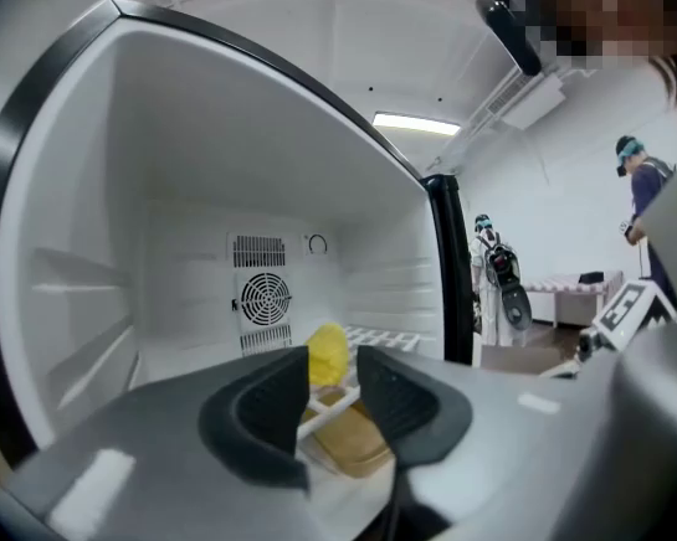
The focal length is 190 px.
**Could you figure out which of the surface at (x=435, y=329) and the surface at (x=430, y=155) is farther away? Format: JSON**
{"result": "surface at (x=430, y=155)"}

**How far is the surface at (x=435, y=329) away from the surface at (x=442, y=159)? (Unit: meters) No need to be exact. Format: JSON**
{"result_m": 4.5}

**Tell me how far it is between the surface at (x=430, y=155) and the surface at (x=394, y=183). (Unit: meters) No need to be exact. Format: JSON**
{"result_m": 4.2}

